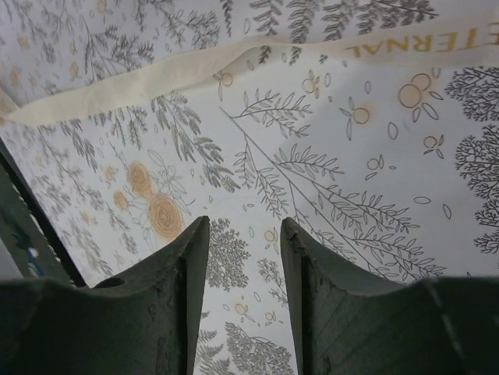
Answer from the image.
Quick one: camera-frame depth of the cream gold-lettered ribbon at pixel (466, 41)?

13.2cm

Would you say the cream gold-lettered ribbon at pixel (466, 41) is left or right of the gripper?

right

